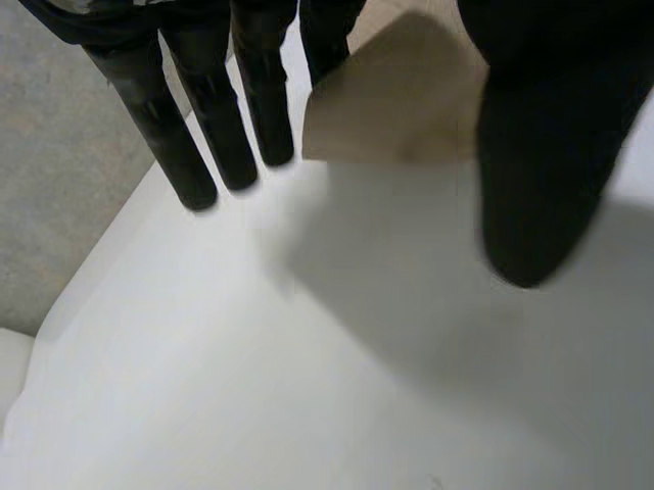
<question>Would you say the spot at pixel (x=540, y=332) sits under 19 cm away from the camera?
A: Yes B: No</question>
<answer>A</answer>
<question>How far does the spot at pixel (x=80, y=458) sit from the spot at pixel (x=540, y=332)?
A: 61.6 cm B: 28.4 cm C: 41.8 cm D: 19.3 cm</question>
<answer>B</answer>
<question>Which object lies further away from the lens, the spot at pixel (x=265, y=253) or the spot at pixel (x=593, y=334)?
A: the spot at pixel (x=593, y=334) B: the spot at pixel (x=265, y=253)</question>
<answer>B</answer>
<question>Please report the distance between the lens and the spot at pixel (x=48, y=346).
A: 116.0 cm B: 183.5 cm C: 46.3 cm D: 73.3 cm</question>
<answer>C</answer>
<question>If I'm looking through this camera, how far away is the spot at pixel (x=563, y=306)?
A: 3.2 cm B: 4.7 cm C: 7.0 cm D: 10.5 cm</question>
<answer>D</answer>
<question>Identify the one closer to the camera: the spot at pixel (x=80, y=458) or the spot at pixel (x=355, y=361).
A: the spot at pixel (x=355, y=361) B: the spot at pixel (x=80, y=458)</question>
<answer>A</answer>
